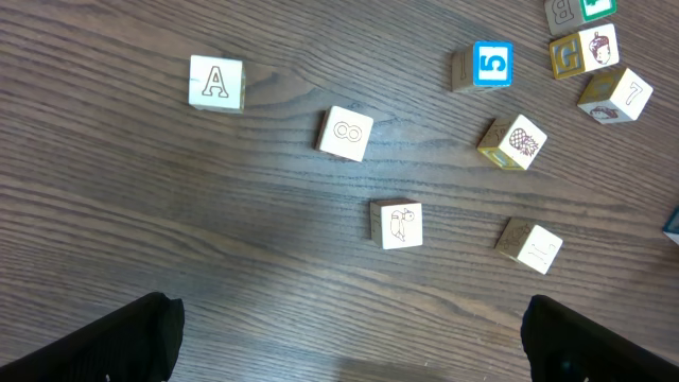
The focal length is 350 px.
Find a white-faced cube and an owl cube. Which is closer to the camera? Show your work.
White-faced cube: pixel (218, 73), depth ≈ 20.8 cm
Owl cube: pixel (512, 142), depth ≈ 25.0 cm
Depths: 20.8 < 25.0
Closer: white-faced cube
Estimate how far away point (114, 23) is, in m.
0.222
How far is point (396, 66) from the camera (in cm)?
25.9
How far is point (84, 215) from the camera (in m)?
0.229
